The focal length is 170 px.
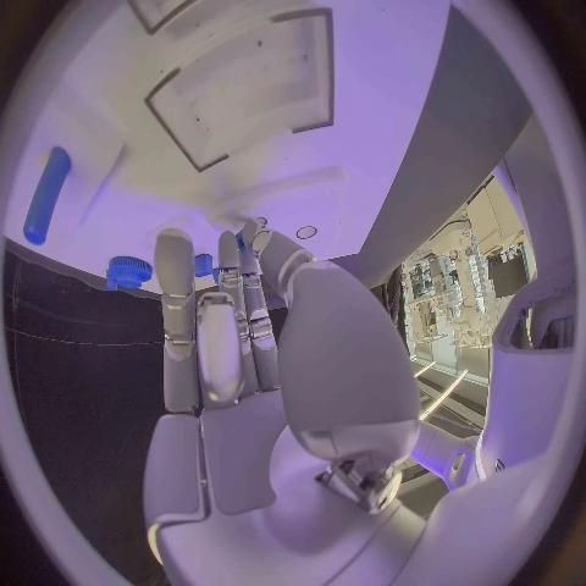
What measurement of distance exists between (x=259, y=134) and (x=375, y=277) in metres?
0.454

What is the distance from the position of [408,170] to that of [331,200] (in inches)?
2.73

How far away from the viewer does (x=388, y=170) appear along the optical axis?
0.322 feet

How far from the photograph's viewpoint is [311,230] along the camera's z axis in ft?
0.536

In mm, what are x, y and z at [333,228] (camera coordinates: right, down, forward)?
(50, -55, 169)

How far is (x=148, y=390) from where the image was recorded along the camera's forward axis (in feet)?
1.846

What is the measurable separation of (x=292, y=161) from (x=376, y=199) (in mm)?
89

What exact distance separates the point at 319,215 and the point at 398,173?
76 millimetres

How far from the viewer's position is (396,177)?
0.342ft

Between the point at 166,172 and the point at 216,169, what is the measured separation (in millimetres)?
33

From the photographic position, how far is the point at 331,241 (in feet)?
0.635

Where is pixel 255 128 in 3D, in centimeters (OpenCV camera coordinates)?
(-1.4, -5.7, 5.7)

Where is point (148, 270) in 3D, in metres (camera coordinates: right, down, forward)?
(-0.178, -0.023, 0.165)

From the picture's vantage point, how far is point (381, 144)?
79 mm

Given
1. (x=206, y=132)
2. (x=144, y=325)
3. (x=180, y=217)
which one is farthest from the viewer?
(x=144, y=325)

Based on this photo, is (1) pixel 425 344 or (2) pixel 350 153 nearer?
(2) pixel 350 153

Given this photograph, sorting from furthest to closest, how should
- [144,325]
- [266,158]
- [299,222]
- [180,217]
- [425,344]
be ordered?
[425,344] → [144,325] → [299,222] → [180,217] → [266,158]

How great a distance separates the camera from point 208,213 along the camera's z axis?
0.117m

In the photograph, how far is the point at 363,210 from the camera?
144mm

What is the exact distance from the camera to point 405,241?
8.87 inches

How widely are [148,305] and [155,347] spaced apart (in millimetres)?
171

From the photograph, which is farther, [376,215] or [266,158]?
[376,215]

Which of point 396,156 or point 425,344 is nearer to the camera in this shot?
point 396,156
